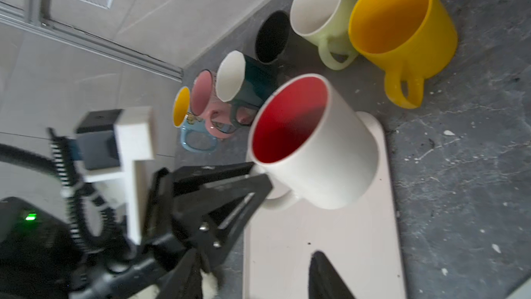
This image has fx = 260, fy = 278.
Query: Let me know whether the mug @ x=318, y=146 exceeds 6 cm in width. Reply YES or NO.
Result: YES
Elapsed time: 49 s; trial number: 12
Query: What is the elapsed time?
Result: 49 s
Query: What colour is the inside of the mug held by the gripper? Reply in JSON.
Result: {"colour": "red"}
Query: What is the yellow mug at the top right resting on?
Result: It is resting on a dark grey, speckled surface.
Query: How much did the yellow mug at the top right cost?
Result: Can't tell from the photo.
